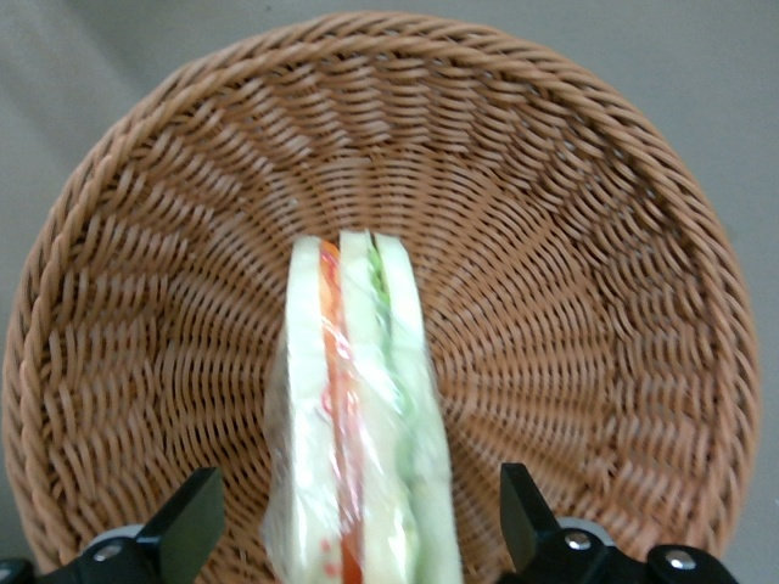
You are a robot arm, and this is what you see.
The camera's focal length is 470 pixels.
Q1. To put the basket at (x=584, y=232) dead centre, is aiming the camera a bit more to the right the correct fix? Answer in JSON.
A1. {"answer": "yes"}

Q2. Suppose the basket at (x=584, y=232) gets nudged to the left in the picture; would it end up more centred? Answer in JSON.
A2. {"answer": "yes"}

